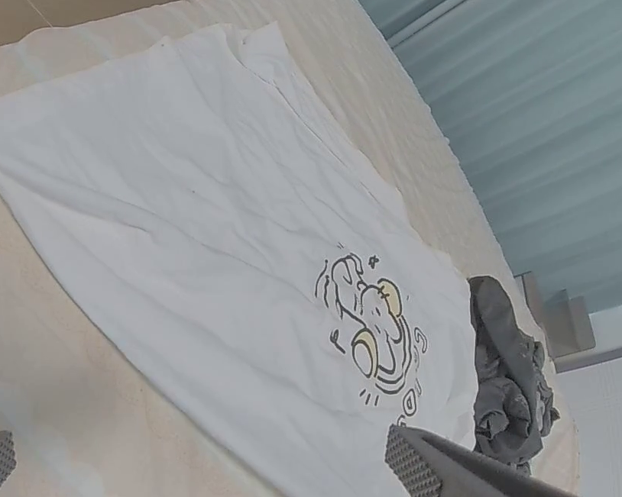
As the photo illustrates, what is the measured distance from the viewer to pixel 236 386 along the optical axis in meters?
0.266

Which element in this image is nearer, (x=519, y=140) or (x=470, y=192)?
(x=470, y=192)

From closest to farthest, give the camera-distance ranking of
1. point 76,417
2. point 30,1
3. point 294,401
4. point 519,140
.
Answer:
point 76,417 → point 294,401 → point 30,1 → point 519,140

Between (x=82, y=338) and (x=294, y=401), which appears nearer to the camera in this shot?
(x=82, y=338)

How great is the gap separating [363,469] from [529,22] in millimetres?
1602

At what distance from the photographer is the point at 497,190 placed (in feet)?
5.809

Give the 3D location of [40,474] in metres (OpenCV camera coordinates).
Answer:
(-0.129, 0.119, 0.152)

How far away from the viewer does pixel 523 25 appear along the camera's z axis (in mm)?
1328

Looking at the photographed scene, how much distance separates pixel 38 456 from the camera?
0.153m

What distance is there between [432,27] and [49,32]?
59.50 inches

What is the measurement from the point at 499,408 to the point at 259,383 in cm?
53.3

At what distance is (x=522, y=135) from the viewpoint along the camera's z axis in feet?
5.208

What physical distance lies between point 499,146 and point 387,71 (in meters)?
0.821

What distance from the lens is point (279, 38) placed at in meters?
0.504

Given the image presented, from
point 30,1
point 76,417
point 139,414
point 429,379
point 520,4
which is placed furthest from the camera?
point 520,4

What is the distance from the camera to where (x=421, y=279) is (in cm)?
65.5

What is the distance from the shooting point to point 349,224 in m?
0.505

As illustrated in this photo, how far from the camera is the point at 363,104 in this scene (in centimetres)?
76.1

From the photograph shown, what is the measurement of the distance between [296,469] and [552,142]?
1.745m

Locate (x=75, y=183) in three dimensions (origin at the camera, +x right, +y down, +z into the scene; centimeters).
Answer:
(-14.1, -4.0, 20.9)

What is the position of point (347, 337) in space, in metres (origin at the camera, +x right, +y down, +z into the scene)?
(0.040, 0.092, 0.420)

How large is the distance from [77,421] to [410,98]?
1.202 m

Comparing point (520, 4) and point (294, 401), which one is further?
point (520, 4)
